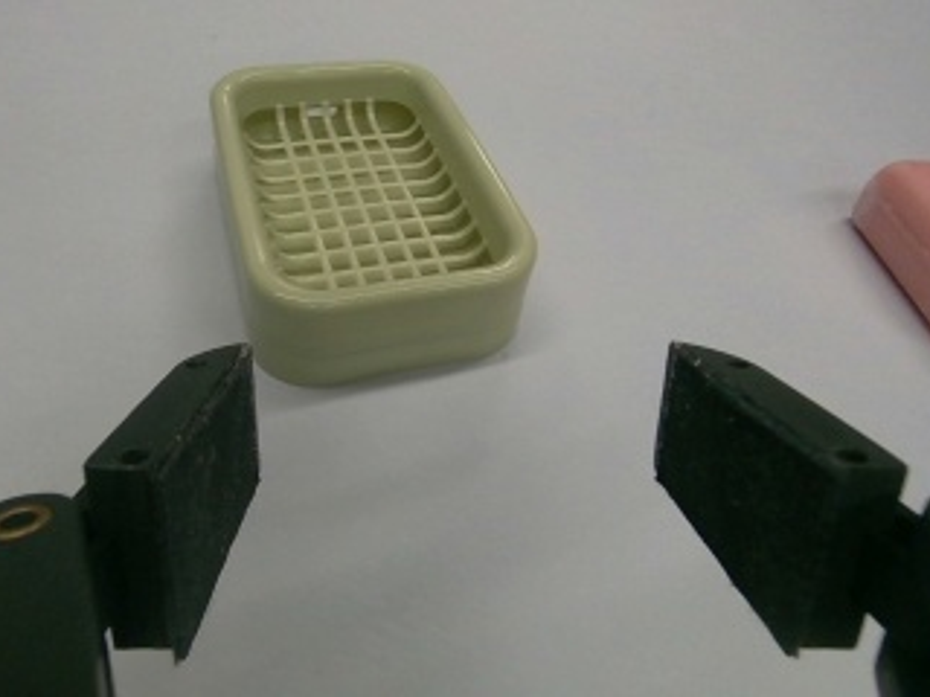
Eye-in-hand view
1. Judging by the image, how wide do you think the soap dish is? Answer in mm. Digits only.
84
